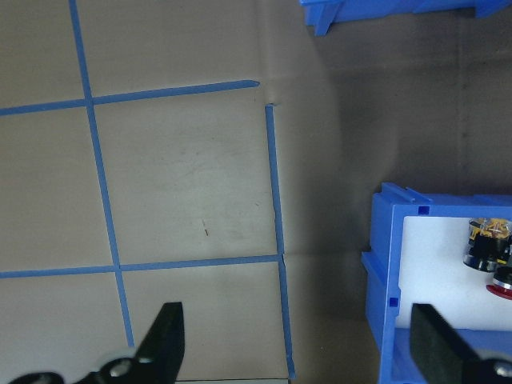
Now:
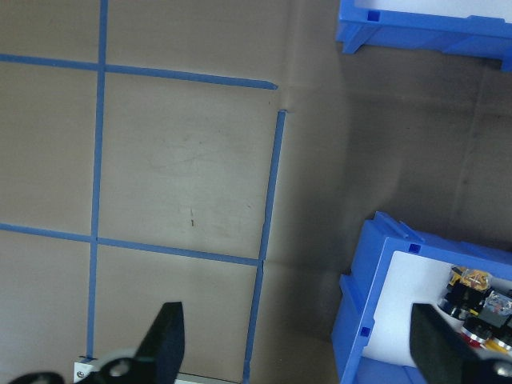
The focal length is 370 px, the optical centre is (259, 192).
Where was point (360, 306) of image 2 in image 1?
[384, 278]
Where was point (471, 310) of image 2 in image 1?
[498, 259]
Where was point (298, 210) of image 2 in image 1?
[306, 198]
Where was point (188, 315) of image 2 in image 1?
[223, 321]
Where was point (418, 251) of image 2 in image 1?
[427, 212]
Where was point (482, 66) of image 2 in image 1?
[456, 16]
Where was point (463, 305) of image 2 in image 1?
[489, 256]
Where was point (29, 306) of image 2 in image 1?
[70, 344]
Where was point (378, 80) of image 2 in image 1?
[356, 54]
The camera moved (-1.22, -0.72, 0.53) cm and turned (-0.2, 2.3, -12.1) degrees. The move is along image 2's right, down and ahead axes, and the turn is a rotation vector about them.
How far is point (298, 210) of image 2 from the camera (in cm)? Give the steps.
In image 1: (306, 198)
Lens distortion: small
Without the rotation = (306, 198) rotated by (0.2, -2.3, 12.1) degrees = (289, 205)
Disparity in x = 289 - 298 = -9 px, too small to triangulate
Estimated depth ≈ 49.3 cm
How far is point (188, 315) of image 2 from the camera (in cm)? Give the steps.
In image 1: (223, 321)
Lens distortion: small
Without the rotation = (223, 321) rotated by (0.2, -2.3, 12.1) degrees = (182, 308)
Disparity in y = 308 - 315 = -7 px, too small to triangulate
Estimated depth ≈ 53.3 cm
